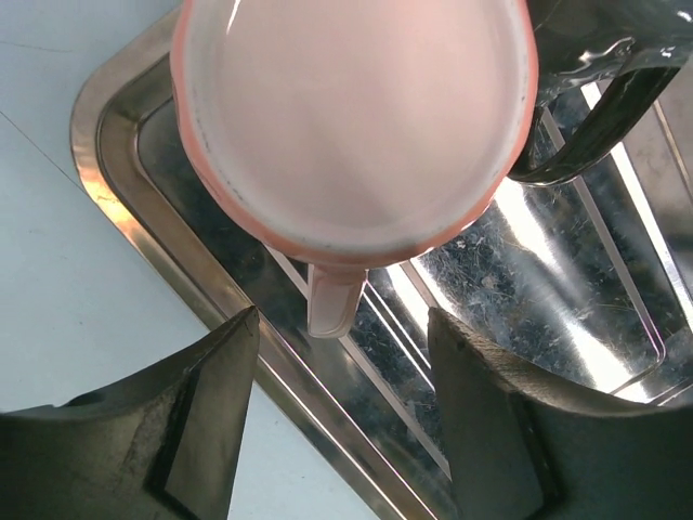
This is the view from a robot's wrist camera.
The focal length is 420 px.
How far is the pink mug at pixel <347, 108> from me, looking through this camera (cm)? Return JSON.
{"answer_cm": 8.9}
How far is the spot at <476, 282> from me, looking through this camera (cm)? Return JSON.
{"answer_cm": 19.9}
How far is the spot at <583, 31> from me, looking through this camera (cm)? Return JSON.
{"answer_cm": 10.7}
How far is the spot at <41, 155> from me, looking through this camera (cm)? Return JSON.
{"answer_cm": 16.8}
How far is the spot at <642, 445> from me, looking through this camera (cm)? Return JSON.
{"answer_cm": 4.5}
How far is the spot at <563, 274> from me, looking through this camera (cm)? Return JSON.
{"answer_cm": 20.2}
